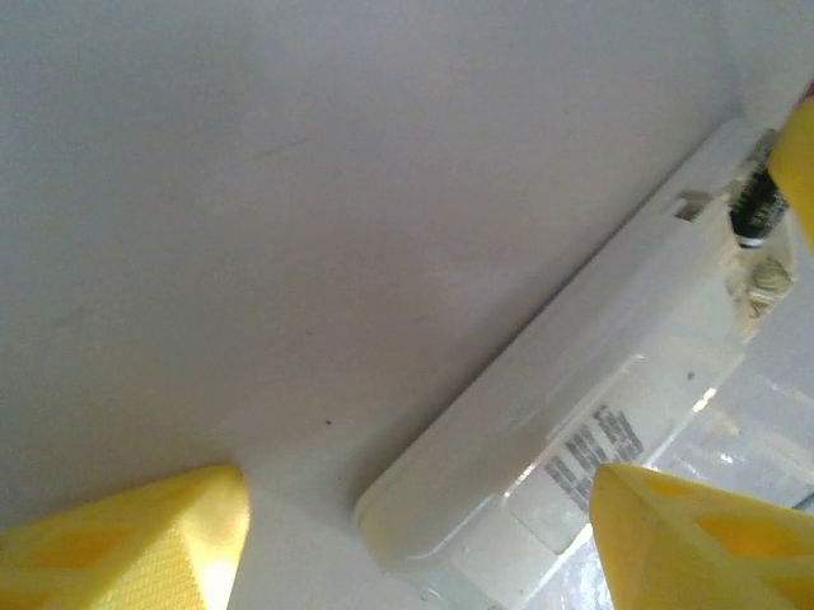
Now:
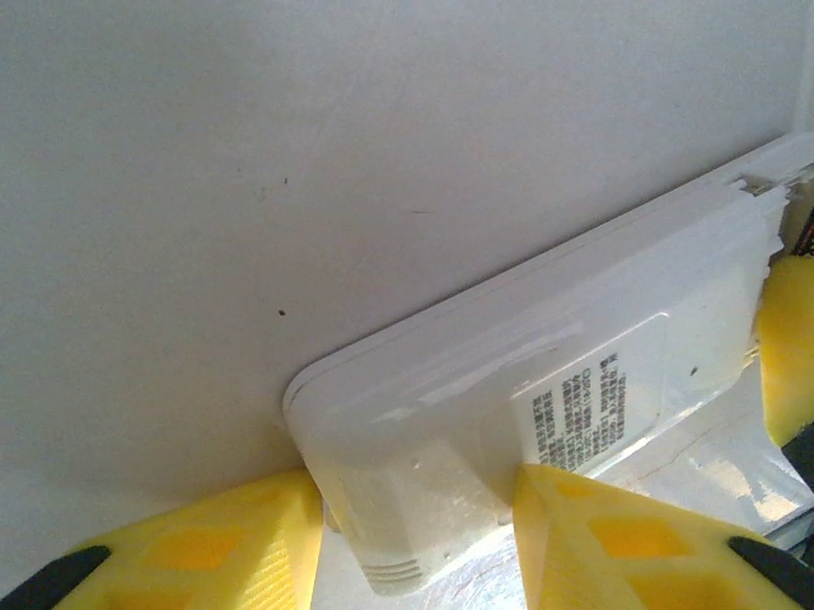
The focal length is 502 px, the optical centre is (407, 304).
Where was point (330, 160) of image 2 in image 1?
[334, 302]
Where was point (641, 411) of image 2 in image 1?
[652, 425]
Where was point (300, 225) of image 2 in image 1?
[323, 353]
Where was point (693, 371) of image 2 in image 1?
[691, 376]
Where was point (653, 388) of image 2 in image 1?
[653, 400]
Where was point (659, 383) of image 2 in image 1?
[659, 395]
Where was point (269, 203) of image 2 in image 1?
[296, 347]
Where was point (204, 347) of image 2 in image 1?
[273, 457]
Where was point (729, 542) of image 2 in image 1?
on the gripper
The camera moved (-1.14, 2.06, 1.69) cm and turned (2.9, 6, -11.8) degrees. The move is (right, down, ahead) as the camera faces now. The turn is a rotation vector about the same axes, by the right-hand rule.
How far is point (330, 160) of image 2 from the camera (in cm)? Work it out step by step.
Same point in image 1: (334, 302)
Lens distortion: small
Without the rotation = (334, 302) rotated by (-2.9, -6, 11.8) degrees = (279, 307)
Parallax in y = 307 - 160 = 147 px
Pixels from centre = 307 - 304 = 3 px
Depth = (focal length * move down - pixels from centre * move ahead) / parallax = (502 * 2.06 - 3 * 1.69) / 147 = (1034.12 - 5.07) / 147 = 1029.05 / 147 = 7.0 cm
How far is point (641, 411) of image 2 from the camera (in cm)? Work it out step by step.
Same point in image 1: (652, 425)
Lens distortion: small
Without the rotation = (652, 425) rotated by (-2.9, -6, 11.8) degrees = (562, 488)
Parallax in x = 562 - 641 = -79 px
Pixels from centre = 562 - 407 = 155 px
Depth = (focal length * move right - pixels from centre * move ahead) / parallax = (502 * (-1.14) - 155 * 1.69) / (-79) = (-572.28 - 261.95) / (-79) = -834.23 / (-79) = 10.6 cm
